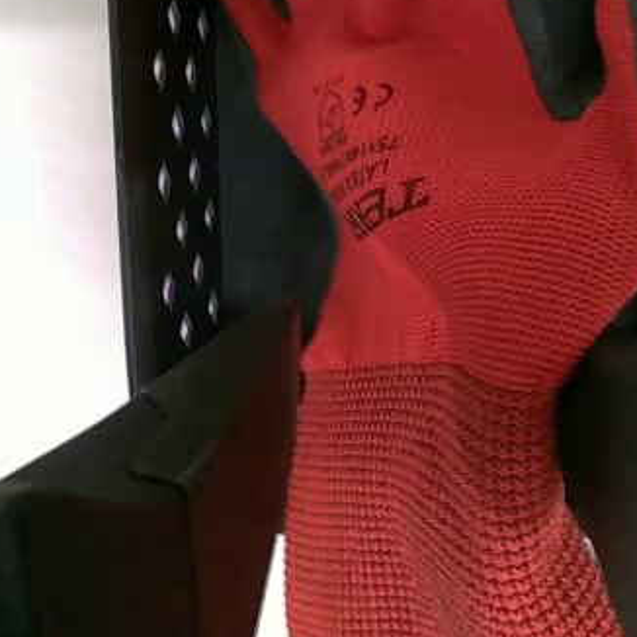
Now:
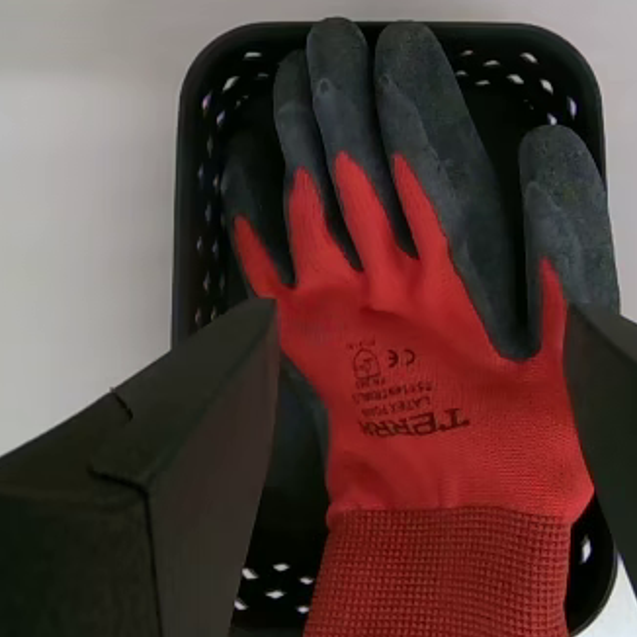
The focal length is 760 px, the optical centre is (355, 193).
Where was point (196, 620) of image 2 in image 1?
on the gripper
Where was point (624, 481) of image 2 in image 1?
on the gripper
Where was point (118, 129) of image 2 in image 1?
out of view
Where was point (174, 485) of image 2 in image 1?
on the gripper
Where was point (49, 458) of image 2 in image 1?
on the gripper
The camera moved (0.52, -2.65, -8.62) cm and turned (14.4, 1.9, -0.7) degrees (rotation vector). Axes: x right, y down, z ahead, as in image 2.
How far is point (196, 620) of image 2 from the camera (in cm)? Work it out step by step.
Match in image 1: it moves with the camera, so can't triangulate
Depth ~ 7.0 cm
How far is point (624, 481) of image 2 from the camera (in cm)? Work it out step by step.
Match in image 1: it moves with the camera, so can't triangulate
Depth ~ 8.6 cm
